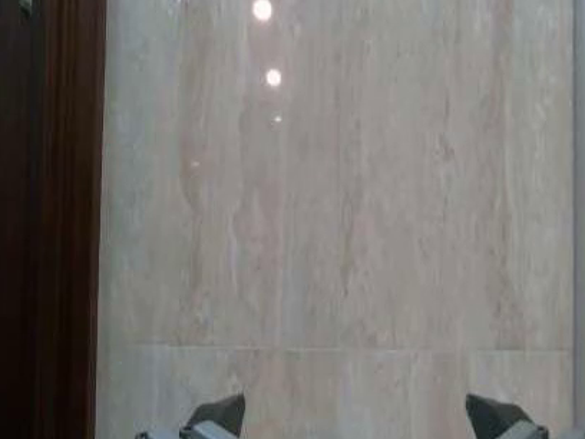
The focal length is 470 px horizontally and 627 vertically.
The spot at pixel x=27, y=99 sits 60.3 centimeters from the camera.
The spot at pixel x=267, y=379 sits 47.6 centimeters from the camera.
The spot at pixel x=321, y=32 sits 50.6 centimeters from the camera.
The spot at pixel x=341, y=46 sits 50.5 centimeters from the camera.
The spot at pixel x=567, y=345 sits 47.1 centimeters from the camera.
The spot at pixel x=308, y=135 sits 49.7 centimeters from the camera.
